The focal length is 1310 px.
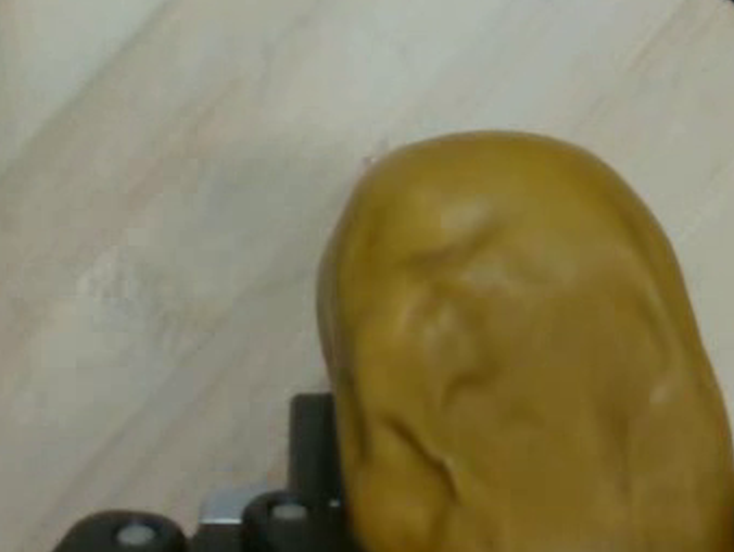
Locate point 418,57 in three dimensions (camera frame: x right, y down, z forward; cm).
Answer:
(1.0, -4.2, 25.4)

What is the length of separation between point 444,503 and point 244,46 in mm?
138

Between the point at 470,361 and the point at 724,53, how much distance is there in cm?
13.7

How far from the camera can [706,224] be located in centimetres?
24.9

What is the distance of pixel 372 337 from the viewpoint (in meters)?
0.14

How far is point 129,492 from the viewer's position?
0.23 meters

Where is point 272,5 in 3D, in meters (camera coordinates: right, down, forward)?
(-0.018, -0.053, 0.255)

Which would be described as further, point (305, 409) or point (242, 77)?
point (242, 77)

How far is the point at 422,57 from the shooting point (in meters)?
0.25

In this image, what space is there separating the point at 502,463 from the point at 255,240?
11.5cm

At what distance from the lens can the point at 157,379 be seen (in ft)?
0.78

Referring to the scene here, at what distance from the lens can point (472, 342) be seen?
143mm

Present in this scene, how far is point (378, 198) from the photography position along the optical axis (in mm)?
155

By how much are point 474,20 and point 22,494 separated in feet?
0.40

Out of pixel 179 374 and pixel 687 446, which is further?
pixel 179 374

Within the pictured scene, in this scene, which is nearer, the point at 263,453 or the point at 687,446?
the point at 687,446

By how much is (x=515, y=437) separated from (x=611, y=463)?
10mm

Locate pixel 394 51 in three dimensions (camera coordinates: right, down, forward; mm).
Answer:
(5, -44, 254)

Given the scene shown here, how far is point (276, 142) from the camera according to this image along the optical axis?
0.817 feet

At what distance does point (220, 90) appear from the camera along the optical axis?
25.1cm

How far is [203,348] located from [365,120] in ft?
0.18
